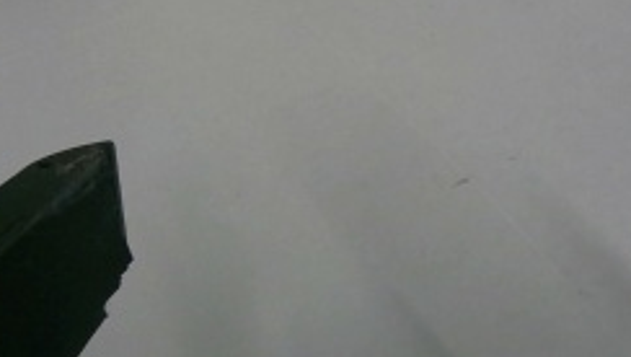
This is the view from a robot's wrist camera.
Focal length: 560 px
[INFO] point <301, 125> to the white sheet seen at <314, 78> straight line (centimeters): 2.0
[INFO] 3D distance between point <53, 197> and point <544, 236> (centimeters): 12.4
[INFO] 3D dist point <513, 306> to point <466, 60> (centimeters): 8.6
[INFO] depth reading for the white sheet seen at <314, 78> (centimeters): 18.3
[INFO] point <301, 125> depth (from camera) (centimeters): 17.2
[INFO] true distance point <151, 257> to point <234, 133> (centimeters): 4.4
